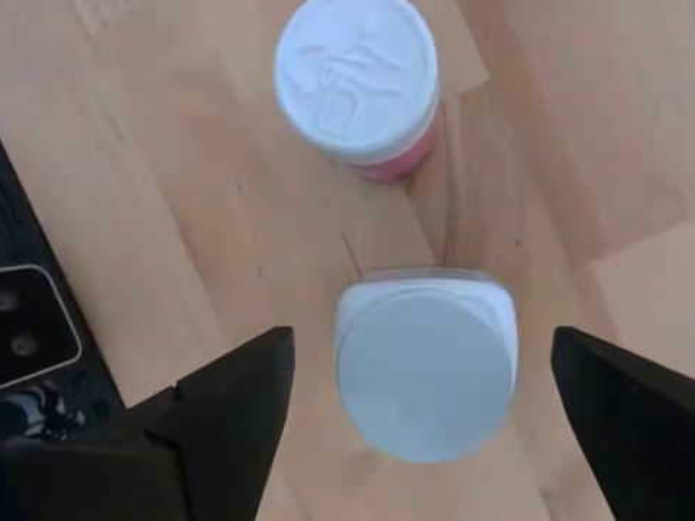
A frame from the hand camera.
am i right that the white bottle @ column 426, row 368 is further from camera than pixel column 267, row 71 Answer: No
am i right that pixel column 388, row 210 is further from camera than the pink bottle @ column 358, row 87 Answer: Yes
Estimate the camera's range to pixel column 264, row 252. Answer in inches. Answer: About 7.7 inches from the camera.
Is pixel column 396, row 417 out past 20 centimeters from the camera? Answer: No
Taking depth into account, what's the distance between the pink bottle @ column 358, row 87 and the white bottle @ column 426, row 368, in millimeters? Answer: 64 millimeters
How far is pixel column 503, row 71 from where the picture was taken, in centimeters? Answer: About 17.3 centimeters from the camera.
